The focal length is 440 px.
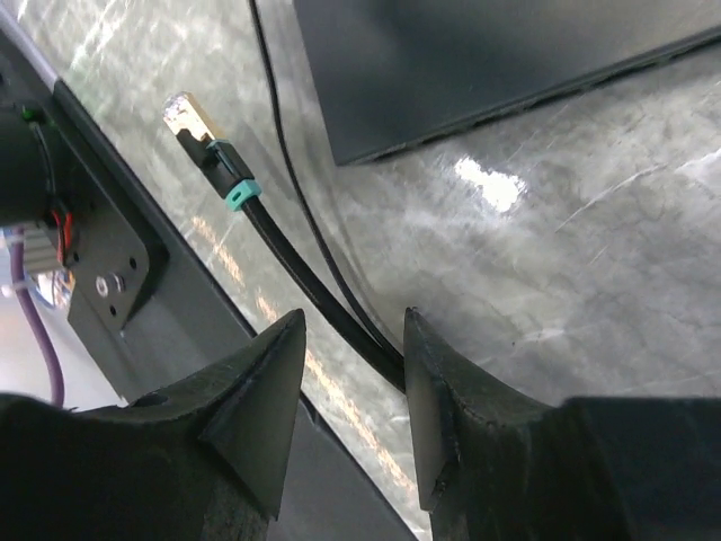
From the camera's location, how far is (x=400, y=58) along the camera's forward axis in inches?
4.20

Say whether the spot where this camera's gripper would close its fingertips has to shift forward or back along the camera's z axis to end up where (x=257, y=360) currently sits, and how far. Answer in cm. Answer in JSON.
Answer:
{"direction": "back", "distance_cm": 5.0}

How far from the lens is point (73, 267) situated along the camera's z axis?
9.91 inches

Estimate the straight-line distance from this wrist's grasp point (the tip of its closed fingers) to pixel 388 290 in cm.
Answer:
1.7

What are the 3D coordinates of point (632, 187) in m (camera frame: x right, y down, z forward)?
(0.065, -0.020, 0.108)

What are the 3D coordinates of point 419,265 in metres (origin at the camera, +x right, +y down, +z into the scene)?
(0.016, -0.001, 0.145)

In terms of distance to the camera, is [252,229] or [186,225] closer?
[252,229]

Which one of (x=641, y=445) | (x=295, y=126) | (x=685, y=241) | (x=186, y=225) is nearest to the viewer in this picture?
(x=641, y=445)

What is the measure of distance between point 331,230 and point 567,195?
3.13 inches

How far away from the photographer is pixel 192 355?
22.0 cm

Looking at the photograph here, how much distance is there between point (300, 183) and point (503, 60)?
8.8 cm

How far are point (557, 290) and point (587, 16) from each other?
0.222 feet

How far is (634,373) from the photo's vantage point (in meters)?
0.118

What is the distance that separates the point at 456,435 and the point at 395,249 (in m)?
0.095

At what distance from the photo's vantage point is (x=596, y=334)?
0.120 metres

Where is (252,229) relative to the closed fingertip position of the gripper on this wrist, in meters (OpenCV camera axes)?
(-0.042, -0.034, 0.033)

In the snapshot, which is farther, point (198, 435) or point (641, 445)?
point (198, 435)

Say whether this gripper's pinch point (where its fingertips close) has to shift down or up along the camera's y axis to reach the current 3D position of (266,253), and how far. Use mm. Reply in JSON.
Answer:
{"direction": "up", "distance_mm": 25}

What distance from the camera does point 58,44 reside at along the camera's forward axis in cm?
22.7

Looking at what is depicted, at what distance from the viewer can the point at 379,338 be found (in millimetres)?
157

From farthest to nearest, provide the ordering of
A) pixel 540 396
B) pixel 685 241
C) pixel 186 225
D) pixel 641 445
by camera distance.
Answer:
pixel 186 225 > pixel 540 396 > pixel 685 241 > pixel 641 445

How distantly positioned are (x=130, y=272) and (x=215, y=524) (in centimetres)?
18.1

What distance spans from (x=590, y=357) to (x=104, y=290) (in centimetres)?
23.8

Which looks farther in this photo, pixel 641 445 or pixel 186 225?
pixel 186 225

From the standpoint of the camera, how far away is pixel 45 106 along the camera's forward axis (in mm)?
231

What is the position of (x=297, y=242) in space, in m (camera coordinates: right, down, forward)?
(-0.027, -0.010, 0.171)

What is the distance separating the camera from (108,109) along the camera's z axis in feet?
0.712
